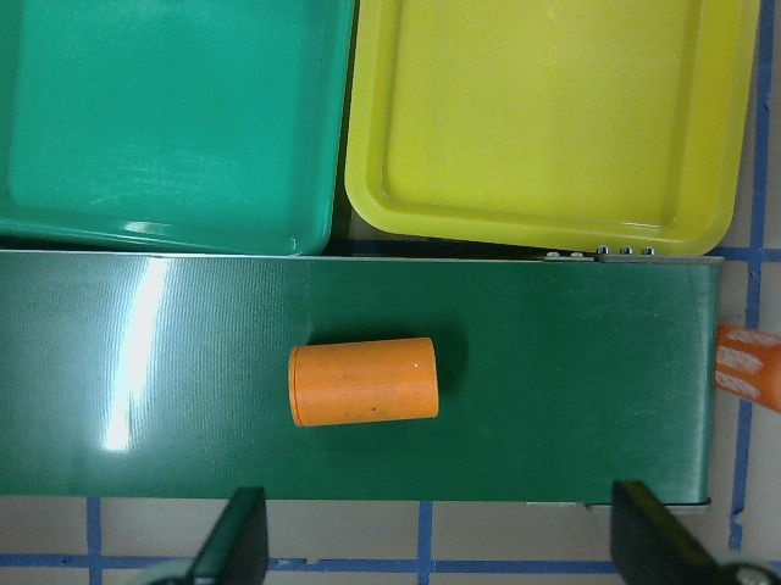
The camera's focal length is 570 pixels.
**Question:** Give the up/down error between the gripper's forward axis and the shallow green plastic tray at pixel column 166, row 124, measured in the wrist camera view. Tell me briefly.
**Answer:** 148mm up relative to the gripper axis.

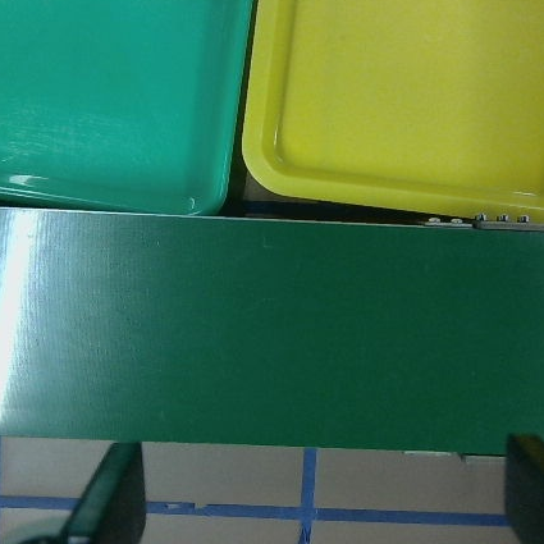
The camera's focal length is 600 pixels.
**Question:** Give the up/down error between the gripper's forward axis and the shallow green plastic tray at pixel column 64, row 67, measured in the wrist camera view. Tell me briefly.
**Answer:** 152mm up relative to the gripper axis.

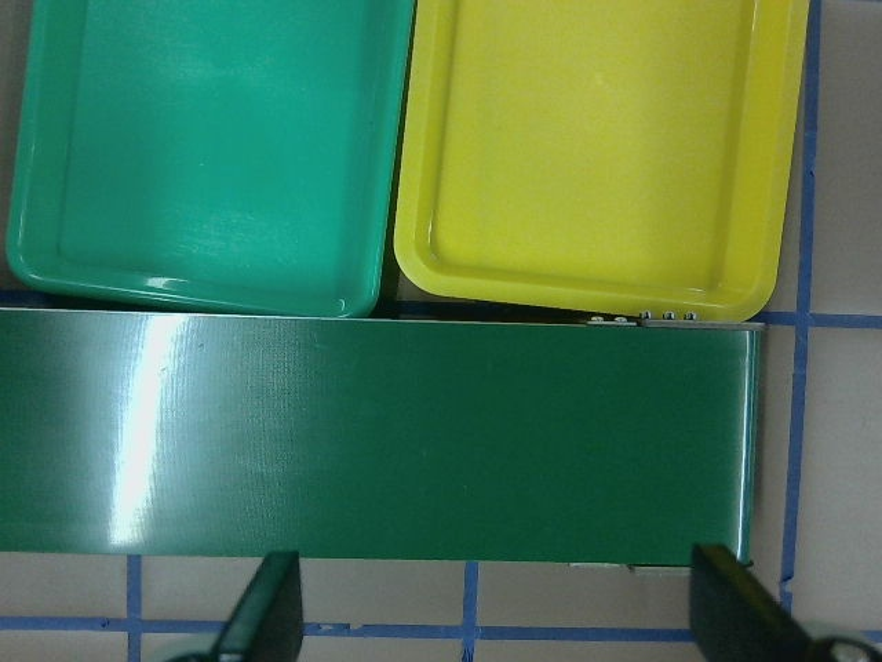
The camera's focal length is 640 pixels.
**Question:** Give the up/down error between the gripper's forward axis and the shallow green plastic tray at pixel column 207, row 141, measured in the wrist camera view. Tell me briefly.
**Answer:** 158mm up relative to the gripper axis.

